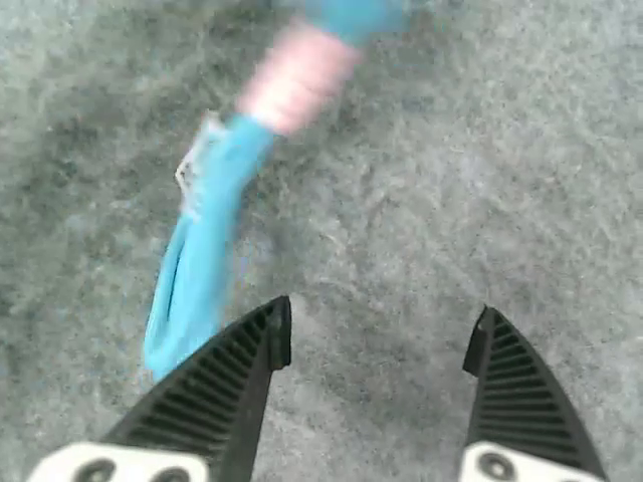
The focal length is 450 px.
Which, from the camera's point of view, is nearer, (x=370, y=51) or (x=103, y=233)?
(x=103, y=233)

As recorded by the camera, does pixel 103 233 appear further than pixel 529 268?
No

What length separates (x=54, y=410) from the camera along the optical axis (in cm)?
14.8

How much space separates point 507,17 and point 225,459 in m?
0.19

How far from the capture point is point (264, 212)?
0.535 feet

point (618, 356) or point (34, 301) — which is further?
point (618, 356)

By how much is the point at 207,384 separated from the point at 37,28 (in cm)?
14.4

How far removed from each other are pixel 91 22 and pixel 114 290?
9.5 centimetres

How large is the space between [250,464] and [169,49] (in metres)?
0.14

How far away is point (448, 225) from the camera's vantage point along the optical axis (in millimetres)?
172

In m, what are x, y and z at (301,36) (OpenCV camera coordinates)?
(-0.011, -0.077, 0.171)

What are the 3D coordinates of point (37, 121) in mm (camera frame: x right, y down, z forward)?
(-100, -41, 155)

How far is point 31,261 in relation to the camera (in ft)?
0.49

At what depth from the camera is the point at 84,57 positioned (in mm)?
159

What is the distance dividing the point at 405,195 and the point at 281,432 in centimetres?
9.6

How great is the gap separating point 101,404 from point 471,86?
0.18 m

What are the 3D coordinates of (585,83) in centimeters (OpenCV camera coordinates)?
(10.4, -6.5, 18.6)

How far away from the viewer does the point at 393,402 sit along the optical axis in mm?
163

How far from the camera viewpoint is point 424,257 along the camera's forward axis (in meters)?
0.17

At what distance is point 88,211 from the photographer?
0.507 feet

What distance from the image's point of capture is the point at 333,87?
171 mm
